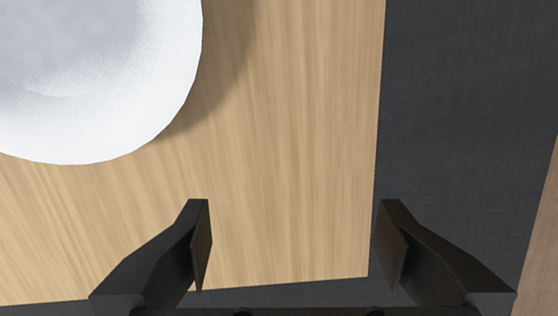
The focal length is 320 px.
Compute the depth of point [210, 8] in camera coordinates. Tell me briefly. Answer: Point [210, 8] has a depth from the camera of 0.158m.
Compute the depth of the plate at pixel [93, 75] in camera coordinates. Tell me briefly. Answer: The plate at pixel [93, 75] has a depth from the camera of 0.167m.
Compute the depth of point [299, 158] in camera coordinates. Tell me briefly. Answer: Point [299, 158] has a depth from the camera of 0.198m.
